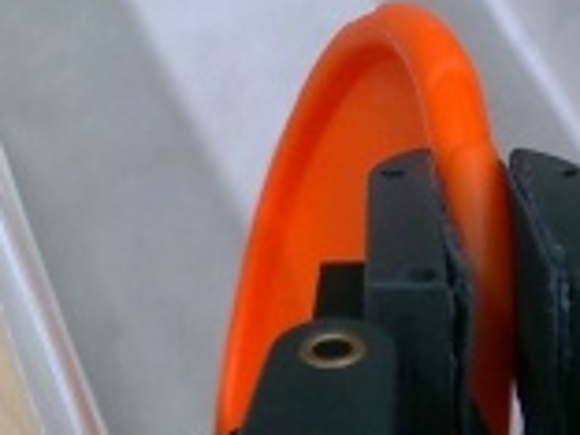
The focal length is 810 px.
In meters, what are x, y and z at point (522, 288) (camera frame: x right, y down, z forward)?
(0.026, 0.008, 0.089)

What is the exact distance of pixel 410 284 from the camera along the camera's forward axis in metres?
0.078

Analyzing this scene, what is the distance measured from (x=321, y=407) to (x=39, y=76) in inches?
14.22

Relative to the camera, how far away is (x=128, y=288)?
36.8 centimetres

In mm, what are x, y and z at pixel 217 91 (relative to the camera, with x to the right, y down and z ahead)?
(-34, -62, 403)

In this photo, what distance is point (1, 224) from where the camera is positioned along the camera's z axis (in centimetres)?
16.8

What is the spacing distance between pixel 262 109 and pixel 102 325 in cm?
12.4

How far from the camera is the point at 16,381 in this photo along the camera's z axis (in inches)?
13.69

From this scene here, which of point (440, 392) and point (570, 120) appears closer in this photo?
point (440, 392)

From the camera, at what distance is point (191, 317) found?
365 mm

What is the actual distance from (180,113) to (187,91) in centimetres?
1.2

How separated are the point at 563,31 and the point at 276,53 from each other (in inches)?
5.82

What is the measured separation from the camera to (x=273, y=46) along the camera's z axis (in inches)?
16.27

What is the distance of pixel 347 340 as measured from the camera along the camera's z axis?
0.074 metres

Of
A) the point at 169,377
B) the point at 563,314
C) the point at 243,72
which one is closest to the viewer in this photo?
the point at 563,314

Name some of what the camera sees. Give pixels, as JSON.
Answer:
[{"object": "orange plate", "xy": [299, 224]}]

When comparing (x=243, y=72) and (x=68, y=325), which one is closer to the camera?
(x=68, y=325)

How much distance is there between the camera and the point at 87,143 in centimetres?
38.8
